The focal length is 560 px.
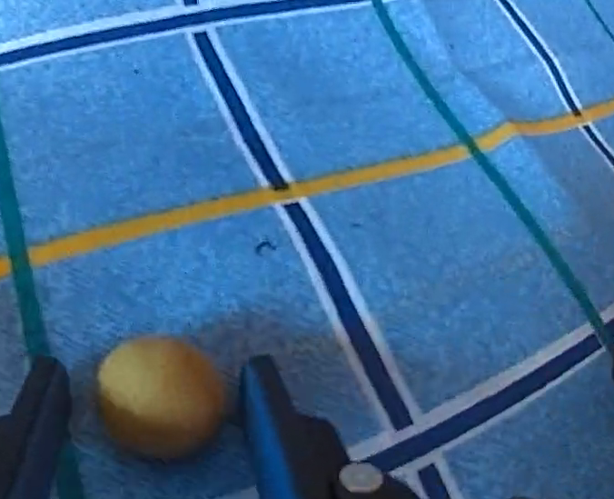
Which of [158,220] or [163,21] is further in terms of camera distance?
[163,21]

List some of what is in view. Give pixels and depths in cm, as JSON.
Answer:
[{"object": "blue checked cloth", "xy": [259, 123], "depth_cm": 17.6}, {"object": "small yellowish fruit", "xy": [160, 408], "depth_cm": 10.3}]

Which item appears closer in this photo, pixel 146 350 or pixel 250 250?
pixel 146 350

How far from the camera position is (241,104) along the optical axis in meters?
0.18

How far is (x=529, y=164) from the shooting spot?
0.633 ft

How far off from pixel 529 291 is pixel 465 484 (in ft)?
0.21

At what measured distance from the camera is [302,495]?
0.08 metres

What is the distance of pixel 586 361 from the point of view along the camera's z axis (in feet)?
0.50

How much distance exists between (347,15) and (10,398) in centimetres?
18.1

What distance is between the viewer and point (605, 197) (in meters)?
0.20

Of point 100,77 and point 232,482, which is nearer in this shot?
point 232,482

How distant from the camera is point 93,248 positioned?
0.14m

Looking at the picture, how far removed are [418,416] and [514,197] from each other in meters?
0.09

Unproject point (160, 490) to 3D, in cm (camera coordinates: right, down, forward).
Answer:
(-2.9, 5.2, 10.8)

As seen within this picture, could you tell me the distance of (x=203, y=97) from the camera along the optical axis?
6.93 inches

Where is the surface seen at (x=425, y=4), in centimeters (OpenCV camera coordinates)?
(5.6, -10.3, 22.1)

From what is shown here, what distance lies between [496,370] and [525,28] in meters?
0.17

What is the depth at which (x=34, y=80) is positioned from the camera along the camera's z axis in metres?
0.16
